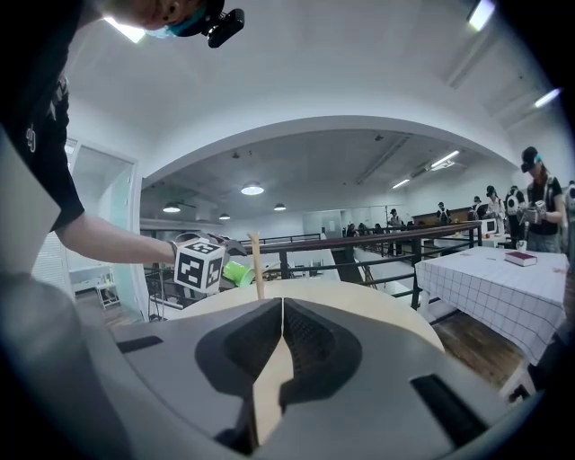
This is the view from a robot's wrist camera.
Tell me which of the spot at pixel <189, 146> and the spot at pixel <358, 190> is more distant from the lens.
the spot at pixel <358, 190>
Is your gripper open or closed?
Closed, or nearly so
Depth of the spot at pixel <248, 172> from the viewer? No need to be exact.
about 4.3 metres
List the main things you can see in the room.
People, round table, cloth-covered table, railing, ceiling lights, marker cube, green object
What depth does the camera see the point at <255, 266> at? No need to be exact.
about 0.4 metres
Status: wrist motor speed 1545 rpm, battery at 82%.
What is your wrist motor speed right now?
1545 rpm
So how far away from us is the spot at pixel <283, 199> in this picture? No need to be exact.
about 6.2 metres
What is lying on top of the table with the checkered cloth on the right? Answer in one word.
Book
